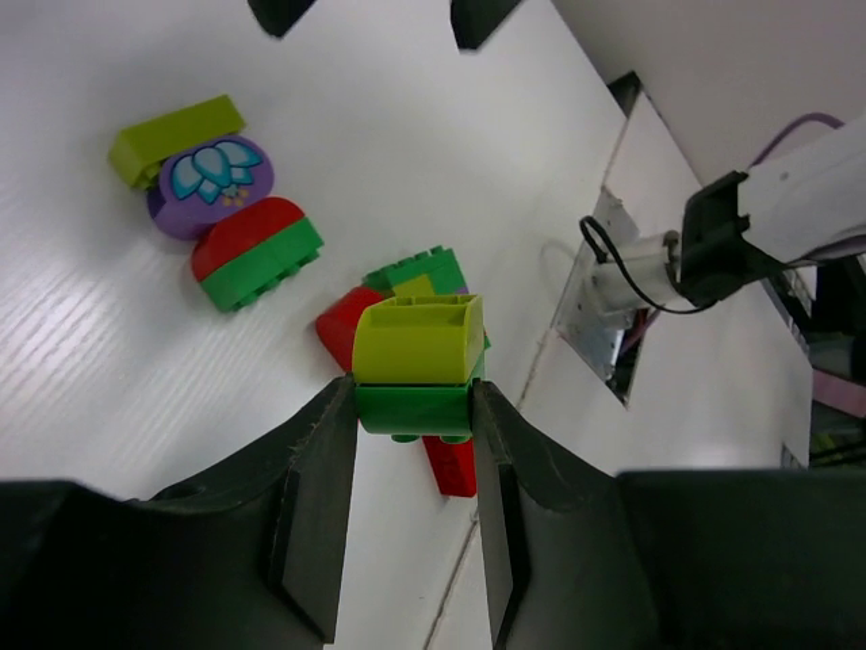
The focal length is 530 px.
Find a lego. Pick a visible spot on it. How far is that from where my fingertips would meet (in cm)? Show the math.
Where the fingertips would meet: pixel (414, 391), depth ≈ 14.9 cm
Lego: pixel (149, 142), depth ≈ 25.6 cm
Forward = object depth - fingertip depth = 25.6 - 14.9 = 10.7 cm
Right of the fingertips ≈ -13.4 cm
Down from the fingertips ≈ -10.7 cm
Distance = sqrt(forward^2 + right^2 + down^2) = sqrt(10.7^2 + (-13.4)^2 + (-10.7)^2) = 20.2 cm
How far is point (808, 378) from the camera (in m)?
0.918
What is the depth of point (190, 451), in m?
0.270
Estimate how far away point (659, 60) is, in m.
0.643
